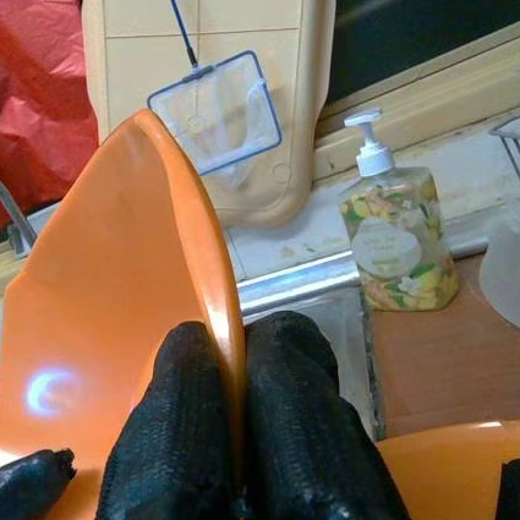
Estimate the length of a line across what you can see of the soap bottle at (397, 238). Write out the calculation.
True size ≈ 18.1 cm
Edges: (367, 110), (414, 310)
Size in pixels = √((414 - 367)² + (310 - 110)²) = 205 px
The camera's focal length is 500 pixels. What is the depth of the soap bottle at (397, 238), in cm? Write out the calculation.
Depth = focal length × true size / size in pixels = 500 × 18.1 / 205 = 44.1 cm
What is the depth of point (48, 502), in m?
0.22
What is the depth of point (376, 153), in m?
0.43
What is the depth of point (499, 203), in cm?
50.8
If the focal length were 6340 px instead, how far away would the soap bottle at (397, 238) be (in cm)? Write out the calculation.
Depth = focal length × true size / size in pixels = 6340 × 18.1 / 205 = 559.8 cm
